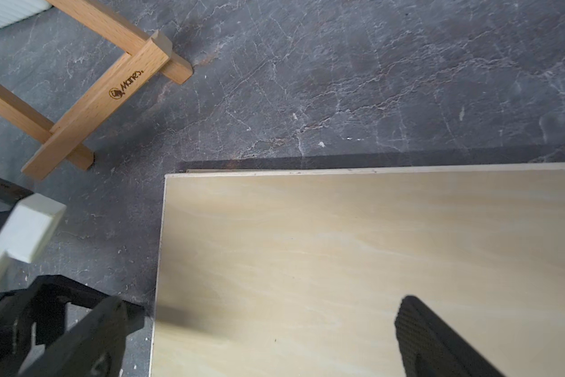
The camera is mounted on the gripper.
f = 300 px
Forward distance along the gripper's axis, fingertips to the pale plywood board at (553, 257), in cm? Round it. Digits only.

5

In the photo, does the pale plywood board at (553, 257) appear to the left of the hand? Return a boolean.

false

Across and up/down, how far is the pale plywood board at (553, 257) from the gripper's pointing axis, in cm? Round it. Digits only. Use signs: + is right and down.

15, 3

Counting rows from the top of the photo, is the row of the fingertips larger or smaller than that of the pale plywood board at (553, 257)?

larger

